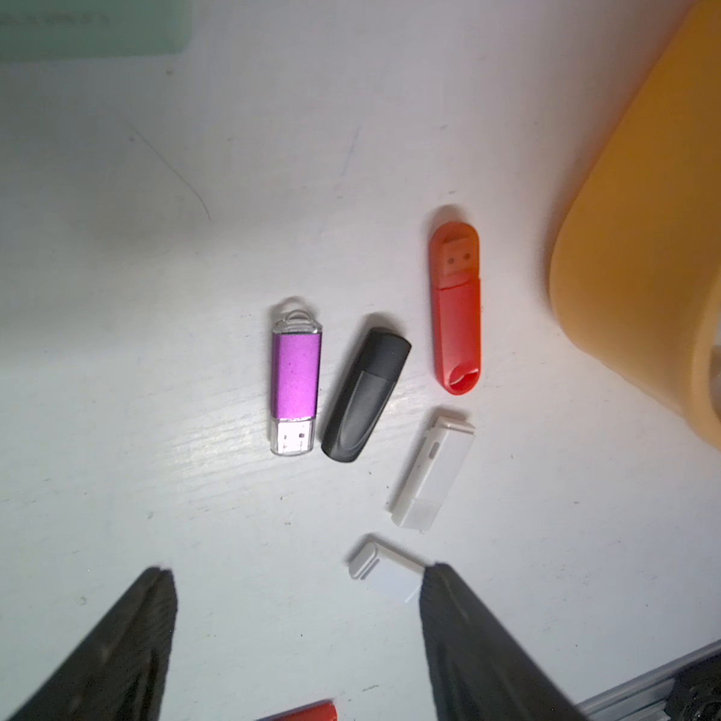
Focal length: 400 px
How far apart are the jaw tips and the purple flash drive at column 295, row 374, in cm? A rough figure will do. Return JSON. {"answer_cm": 7}
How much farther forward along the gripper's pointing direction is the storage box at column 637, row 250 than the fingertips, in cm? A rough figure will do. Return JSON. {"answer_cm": 6}
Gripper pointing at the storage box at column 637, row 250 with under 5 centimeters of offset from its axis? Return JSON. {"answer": false}
